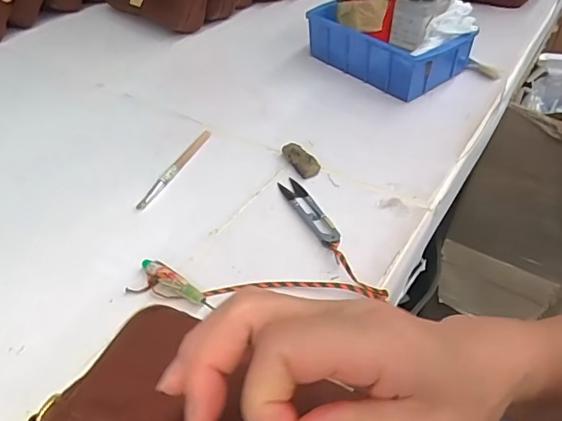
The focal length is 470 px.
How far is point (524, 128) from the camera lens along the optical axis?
68.3 cm

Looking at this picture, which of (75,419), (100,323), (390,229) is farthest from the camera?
(390,229)

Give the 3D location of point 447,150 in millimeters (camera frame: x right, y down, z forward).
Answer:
(182, -66, 507)

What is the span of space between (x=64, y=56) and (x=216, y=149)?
362 millimetres

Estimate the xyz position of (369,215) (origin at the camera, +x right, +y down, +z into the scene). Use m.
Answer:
(0.084, 0.005, 0.445)

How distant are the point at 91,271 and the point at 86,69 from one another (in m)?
0.396

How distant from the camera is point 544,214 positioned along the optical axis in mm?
748

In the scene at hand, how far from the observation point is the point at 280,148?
52.3 centimetres

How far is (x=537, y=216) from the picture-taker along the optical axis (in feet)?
2.478

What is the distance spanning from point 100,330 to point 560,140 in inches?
25.63

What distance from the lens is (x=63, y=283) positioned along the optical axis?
0.410 m

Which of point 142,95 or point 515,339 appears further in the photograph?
point 142,95

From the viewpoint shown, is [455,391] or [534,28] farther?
[534,28]

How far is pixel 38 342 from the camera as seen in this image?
0.368 metres

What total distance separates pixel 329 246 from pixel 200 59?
0.424 metres

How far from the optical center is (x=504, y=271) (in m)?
0.895

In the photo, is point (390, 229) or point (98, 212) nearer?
point (390, 229)

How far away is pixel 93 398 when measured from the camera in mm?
220

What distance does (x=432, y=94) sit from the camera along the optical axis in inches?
23.24

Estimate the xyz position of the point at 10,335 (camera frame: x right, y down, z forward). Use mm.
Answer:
(-205, 95, 373)

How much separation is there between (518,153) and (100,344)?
639 millimetres

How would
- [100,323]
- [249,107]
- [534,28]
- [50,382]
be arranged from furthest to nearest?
[534,28] > [249,107] > [100,323] > [50,382]

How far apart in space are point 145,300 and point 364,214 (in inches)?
8.25
